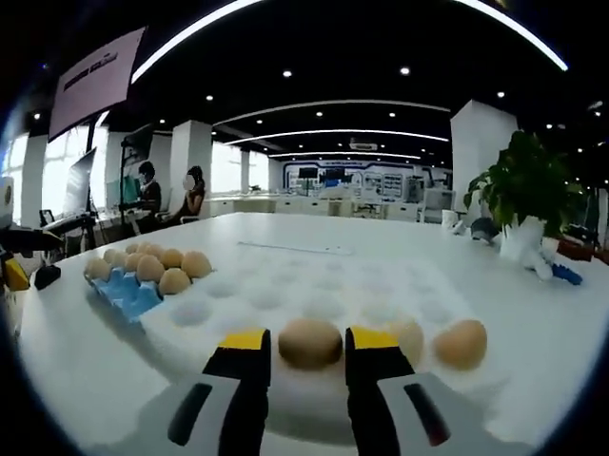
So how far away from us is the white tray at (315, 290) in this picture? Around 0.7 ft.
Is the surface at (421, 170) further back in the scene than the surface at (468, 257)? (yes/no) Yes.
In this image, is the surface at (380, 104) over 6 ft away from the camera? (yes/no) Yes.
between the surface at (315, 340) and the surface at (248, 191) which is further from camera The surface at (248, 191).
